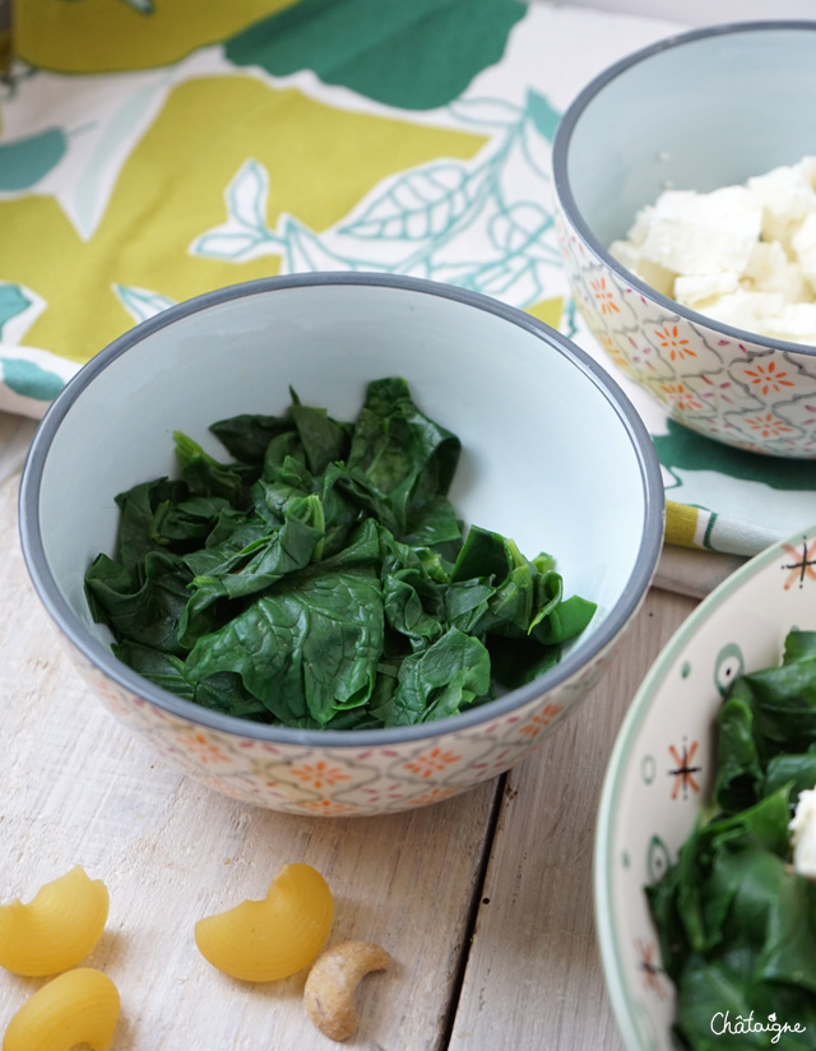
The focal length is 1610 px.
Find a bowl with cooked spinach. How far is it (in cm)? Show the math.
Position in the image: (342, 533)
Edges: (21, 528), (658, 538)
Apparent size = sqrt((658 - 21)**2 + (538 - 528)**2) = 637 px
Physical size ~ 15.0 cm
Depth = focal length * physical size / apparent size = 1610 * 15.0 / 637 = 37.9 cm
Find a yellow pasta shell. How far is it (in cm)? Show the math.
Position in the image: (270, 929)
Edges: (209, 962), (330, 893)
Apparent size = sqrt((330 - 209)**2 + (962 - 893)**2) = 139 px
Physical size ~ 3.0 cm
Depth = focal length * physical size / apparent size = 1610 * 3.0 / 139 = 34.7 cm
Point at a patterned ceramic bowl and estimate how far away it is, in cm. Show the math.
Position in the image: (500, 482)
Edges: (21, 498), (658, 513)
Apparent size = sqrt((658 - 21)**2 + (513 - 498)**2) = 637 px
Physical size ~ 15.3 cm
Depth = focal length * physical size / apparent size = 1610 * 15.3 / 637 = 38.7 cm
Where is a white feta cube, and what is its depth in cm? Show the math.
Position in the image: (703, 231)
Edges: (640, 246), (761, 218)
Apparent size = sqrt((761 - 640)**2 + (246 - 218)**2) = 124 px
Physical size ~ 3.2 cm
Depth = focal length * physical size / apparent size = 1610 * 3.2 / 124 = 41.5 cm
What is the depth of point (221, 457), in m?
0.414
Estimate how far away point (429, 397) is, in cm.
41.8
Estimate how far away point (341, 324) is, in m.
0.408
